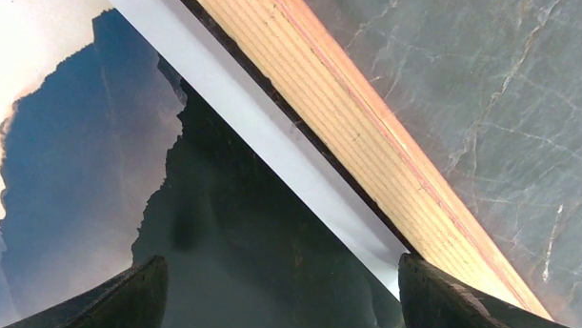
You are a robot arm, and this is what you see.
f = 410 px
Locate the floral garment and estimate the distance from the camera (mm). Not in the image.
Robot self-check: advance 30 mm in gripper direction; still short of the wooden rail located at column 352, row 126? Answer yes or no. No.
